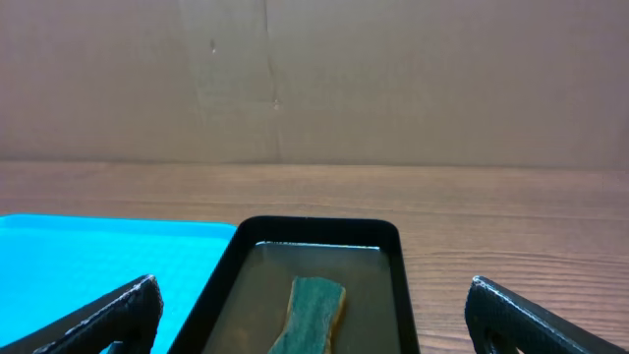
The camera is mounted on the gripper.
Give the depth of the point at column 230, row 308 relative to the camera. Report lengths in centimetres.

That's 31.7 cm.

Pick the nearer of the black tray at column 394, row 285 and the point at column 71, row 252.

That would be the black tray at column 394, row 285.

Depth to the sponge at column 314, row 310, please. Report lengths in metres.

Roughly 0.273 m.

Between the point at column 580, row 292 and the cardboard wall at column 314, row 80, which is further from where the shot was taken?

The cardboard wall at column 314, row 80.

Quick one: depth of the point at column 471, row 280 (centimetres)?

Somewhere near 34.0 cm.

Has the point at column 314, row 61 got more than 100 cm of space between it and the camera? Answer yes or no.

No

